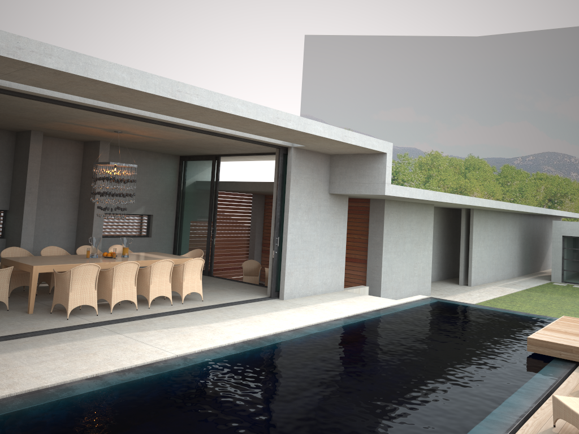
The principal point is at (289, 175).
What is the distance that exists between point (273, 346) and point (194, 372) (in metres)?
1.54

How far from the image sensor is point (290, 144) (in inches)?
422

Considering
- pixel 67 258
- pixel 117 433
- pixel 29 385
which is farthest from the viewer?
pixel 67 258

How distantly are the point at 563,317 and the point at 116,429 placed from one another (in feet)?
26.8

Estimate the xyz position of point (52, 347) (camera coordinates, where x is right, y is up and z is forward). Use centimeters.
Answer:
(-302, -219, 636)

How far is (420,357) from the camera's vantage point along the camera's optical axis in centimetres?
687

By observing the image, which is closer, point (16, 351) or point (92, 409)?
point (92, 409)

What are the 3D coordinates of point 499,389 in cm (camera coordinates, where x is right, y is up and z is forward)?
(243, -248, 578)

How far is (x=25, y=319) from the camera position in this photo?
757 cm

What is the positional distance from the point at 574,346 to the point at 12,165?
437 inches

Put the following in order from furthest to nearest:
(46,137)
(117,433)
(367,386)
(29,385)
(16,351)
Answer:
(46,137) → (16,351) → (367,386) → (29,385) → (117,433)

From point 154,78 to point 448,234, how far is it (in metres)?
17.4

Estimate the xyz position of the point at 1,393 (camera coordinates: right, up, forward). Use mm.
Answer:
(-2775, -2105, 4823)

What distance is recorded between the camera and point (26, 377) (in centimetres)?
526

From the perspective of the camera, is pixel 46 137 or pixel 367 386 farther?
pixel 46 137

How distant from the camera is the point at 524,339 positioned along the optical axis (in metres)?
8.28

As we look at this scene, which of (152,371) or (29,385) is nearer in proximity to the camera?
(29,385)

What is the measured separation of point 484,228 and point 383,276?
8.33m

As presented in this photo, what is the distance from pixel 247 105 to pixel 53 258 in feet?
15.4

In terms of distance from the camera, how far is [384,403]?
514 centimetres

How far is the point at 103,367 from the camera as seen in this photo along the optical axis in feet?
18.8

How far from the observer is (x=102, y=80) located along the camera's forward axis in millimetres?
5737

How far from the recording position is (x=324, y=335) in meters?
7.81
